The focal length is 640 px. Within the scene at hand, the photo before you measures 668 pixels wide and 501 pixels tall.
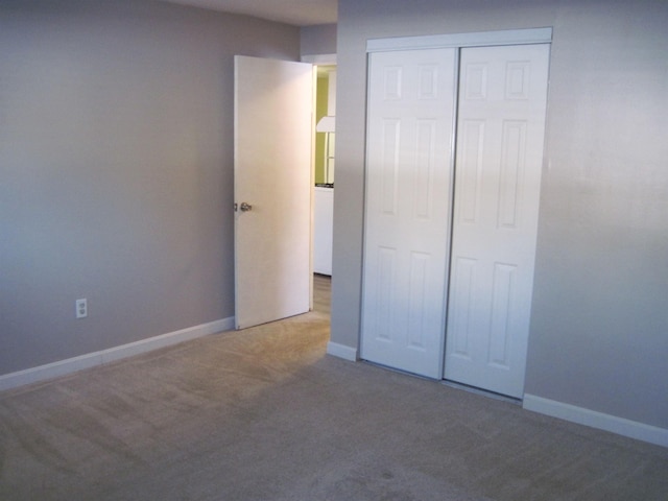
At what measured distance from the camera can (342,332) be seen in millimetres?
4238

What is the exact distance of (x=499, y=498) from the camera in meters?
2.64

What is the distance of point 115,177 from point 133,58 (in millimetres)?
757

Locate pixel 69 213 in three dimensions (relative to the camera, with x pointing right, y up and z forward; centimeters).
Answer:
(-156, 22, 376)

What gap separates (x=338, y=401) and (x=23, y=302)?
6.14 ft

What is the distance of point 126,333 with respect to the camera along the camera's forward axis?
4.17m

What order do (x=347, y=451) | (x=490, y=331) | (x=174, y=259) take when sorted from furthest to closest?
(x=174, y=259) > (x=490, y=331) > (x=347, y=451)

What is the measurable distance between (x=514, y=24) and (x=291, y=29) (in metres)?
2.18

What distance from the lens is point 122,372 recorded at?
154 inches

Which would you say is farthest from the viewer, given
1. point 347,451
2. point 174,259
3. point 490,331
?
point 174,259

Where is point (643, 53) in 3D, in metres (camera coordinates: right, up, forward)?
(1.45, 0.92, 2.98)

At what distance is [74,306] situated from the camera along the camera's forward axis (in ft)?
12.7

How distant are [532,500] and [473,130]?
1.96 meters

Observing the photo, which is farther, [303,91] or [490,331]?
[303,91]

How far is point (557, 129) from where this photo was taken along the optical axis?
326 cm

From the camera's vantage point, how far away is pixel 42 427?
124 inches

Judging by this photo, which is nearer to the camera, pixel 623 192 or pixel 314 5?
pixel 623 192

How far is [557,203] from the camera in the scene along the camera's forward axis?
330 centimetres

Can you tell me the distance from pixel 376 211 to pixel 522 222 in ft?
3.10

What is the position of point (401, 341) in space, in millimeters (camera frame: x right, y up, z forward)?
(424, -575, 4008)

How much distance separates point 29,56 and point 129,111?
2.20 feet

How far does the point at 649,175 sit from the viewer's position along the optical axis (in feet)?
9.91
